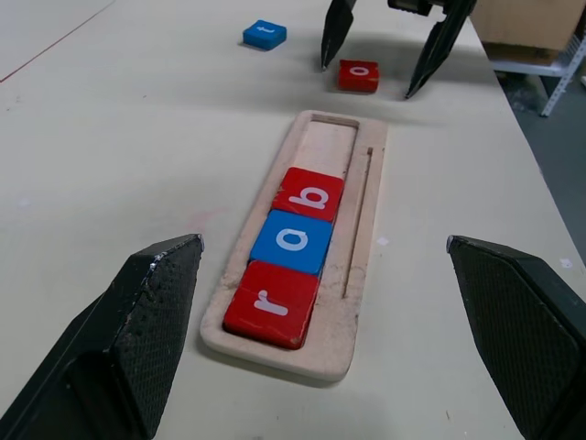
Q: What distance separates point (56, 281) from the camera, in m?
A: 0.158 m
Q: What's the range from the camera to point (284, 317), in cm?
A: 14.2 cm
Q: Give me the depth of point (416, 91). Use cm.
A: 27.3 cm
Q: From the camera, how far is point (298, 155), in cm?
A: 22.2 cm
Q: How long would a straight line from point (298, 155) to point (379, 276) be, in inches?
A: 3.7 in
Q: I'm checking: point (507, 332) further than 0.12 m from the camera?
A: no
